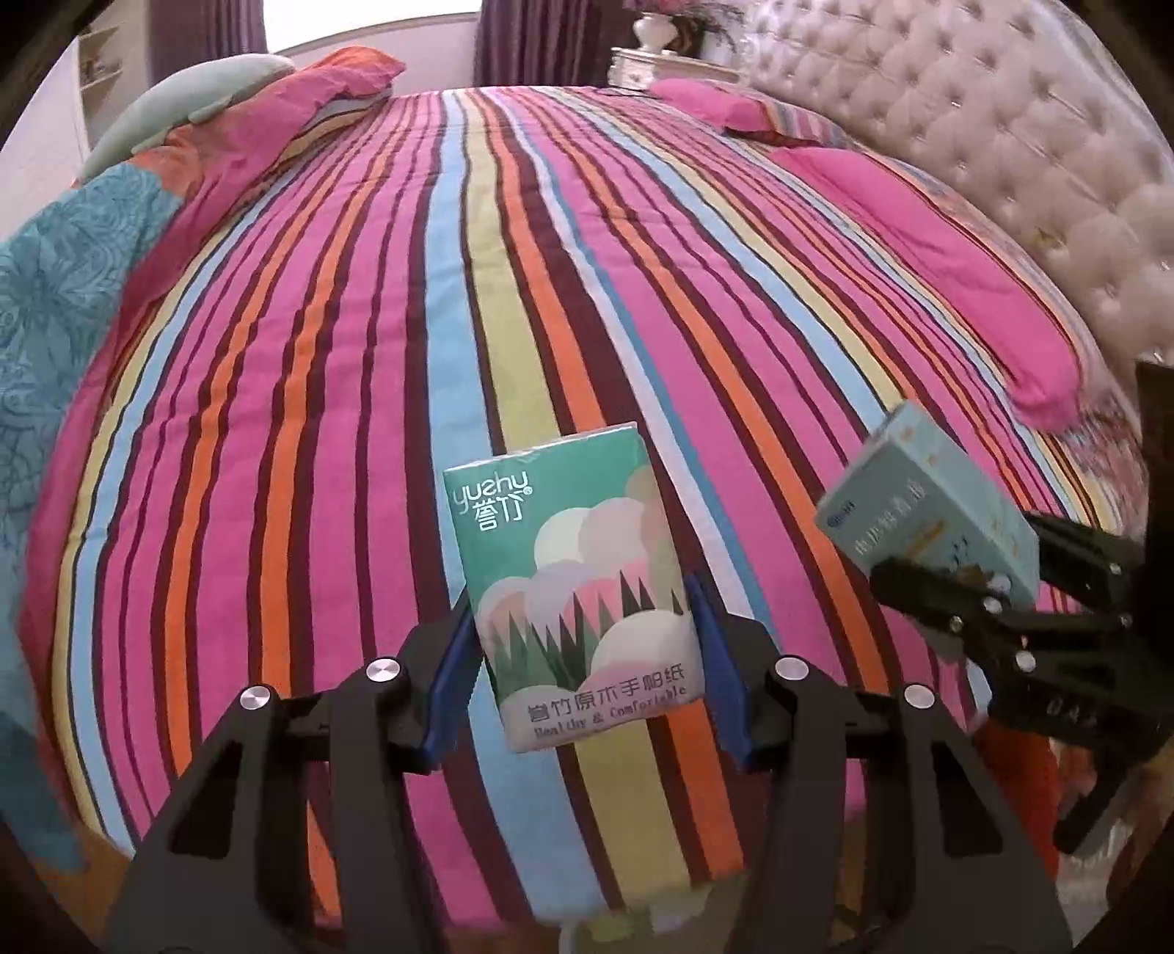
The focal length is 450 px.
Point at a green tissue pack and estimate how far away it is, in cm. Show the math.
Location: (569, 558)
Edge pixels: (474, 614), (677, 560)
Span in pixels = √((677 - 474)² + (614 - 560)²) = 210 px
Physical span ≈ 4.6 cm
Depth = focal length × physical span / span in pixels = 450 × 4.6 / 210 = 9.9 cm
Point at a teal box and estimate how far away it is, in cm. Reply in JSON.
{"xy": [910, 498], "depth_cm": 11.6}
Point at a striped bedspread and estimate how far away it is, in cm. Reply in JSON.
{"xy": [486, 273], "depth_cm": 31.3}
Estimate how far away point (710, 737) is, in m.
0.160
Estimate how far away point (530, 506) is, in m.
0.100
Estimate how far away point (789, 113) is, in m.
0.722
